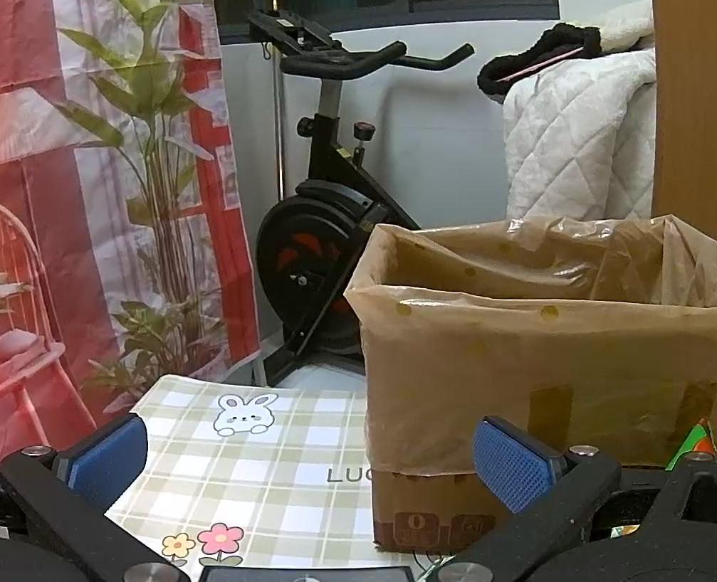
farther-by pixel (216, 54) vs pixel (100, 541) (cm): 99.5
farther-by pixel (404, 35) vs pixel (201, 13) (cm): 39.2
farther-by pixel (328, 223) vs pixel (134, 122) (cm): 44.5
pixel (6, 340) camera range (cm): 78.3
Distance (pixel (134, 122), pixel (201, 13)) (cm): 29.9
